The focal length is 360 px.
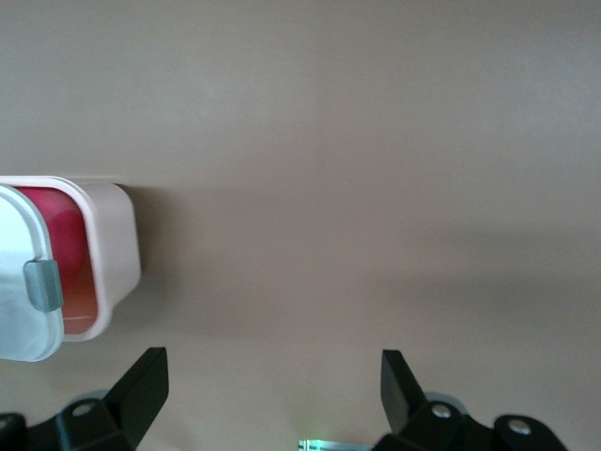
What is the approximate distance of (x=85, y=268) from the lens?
489 mm

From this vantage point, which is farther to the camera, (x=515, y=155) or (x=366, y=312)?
(x=366, y=312)

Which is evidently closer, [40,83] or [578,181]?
[578,181]

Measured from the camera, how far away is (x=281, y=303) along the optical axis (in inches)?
24.71

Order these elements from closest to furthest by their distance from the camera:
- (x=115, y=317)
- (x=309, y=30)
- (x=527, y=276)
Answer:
1. (x=309, y=30)
2. (x=527, y=276)
3. (x=115, y=317)

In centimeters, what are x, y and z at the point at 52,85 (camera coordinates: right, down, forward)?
(-40.6, -23.0, 58.3)

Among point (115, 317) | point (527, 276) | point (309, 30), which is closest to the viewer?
point (309, 30)

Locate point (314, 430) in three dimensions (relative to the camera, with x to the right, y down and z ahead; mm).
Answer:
(21, 383, 679)

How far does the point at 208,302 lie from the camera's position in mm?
642

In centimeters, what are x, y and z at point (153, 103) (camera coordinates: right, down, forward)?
(-23.7, -19.5, 57.2)

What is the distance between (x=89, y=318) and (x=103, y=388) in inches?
12.00

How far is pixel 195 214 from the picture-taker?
23.90 inches

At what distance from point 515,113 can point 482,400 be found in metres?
0.480

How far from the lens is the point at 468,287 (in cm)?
58.6

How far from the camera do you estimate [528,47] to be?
501 mm

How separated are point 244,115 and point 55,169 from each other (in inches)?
13.55

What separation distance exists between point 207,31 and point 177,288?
0.422 meters

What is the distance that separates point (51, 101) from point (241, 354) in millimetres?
536

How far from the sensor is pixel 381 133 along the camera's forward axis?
547 mm

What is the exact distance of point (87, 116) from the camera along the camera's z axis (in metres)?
0.588

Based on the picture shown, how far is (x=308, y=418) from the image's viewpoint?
0.674m

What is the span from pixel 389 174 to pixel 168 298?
1.433 ft

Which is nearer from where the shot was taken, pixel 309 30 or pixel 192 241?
pixel 309 30
